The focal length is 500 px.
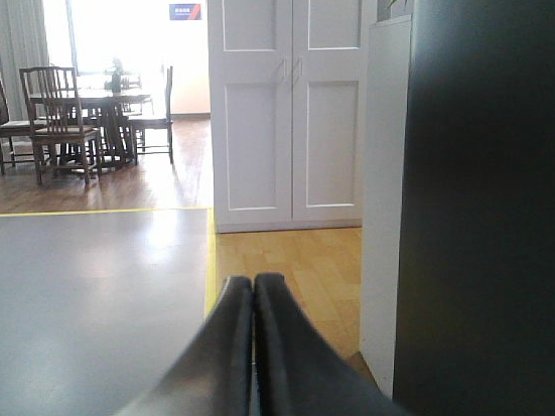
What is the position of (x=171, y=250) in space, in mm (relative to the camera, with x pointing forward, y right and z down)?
(2476, -536, 221)

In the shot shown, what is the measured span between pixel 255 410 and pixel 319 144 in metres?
2.555

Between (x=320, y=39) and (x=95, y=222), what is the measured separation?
5.505 feet

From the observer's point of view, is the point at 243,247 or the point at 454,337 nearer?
the point at 454,337

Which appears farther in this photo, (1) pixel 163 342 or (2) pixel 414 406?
(1) pixel 163 342

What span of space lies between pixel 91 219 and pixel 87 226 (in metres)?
0.131

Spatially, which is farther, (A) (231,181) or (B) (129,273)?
(A) (231,181)

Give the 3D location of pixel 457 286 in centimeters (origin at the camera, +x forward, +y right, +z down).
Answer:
(91.3, 32.4, 14.2)

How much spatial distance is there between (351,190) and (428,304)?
1707 millimetres

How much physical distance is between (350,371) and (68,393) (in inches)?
64.99

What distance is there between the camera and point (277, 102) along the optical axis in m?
2.524

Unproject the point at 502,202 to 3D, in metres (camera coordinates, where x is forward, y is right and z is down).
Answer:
(0.747, 0.331, -0.007)

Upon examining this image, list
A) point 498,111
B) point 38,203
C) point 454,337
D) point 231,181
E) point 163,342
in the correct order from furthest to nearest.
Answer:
point 38,203, point 231,181, point 163,342, point 454,337, point 498,111

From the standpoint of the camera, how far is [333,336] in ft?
5.780

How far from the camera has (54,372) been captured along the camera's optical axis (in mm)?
1587

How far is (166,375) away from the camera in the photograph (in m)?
0.073

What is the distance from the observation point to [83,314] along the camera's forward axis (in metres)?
1.908

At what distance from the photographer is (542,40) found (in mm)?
607

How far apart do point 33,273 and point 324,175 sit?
60.42 inches

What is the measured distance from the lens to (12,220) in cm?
301.6

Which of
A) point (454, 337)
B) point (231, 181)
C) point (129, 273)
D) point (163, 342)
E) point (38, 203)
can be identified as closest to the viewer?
point (454, 337)

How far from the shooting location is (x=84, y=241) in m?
2.625

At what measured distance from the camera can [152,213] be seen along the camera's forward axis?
3.035m
